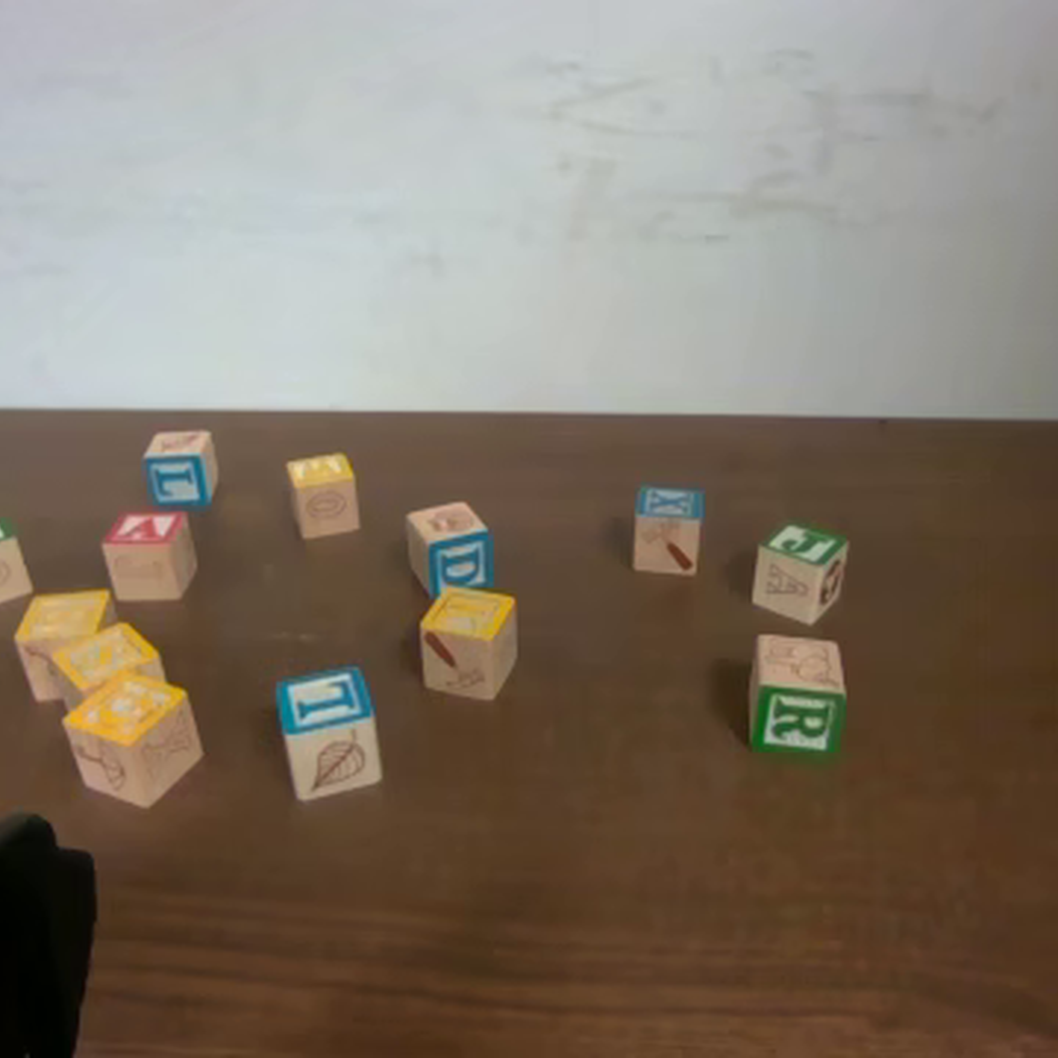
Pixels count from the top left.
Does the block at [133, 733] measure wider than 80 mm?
No

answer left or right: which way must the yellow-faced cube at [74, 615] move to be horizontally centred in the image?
Right

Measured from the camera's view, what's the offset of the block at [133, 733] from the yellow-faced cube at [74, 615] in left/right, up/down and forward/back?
Right 47 mm, then down 34 mm, then back 57 mm

